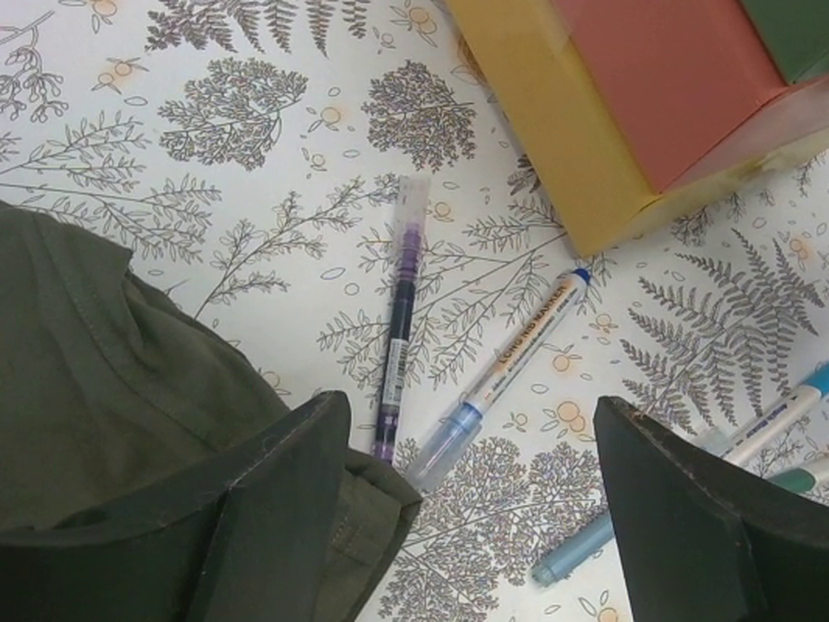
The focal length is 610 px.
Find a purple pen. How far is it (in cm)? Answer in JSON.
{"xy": [414, 190], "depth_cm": 29.8}
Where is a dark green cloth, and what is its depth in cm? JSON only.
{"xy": [117, 392], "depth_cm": 21.0}
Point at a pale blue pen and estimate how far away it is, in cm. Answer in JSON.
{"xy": [790, 408], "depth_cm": 32.0}
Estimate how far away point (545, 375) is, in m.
0.299
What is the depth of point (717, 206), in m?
0.351
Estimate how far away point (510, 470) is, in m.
0.283
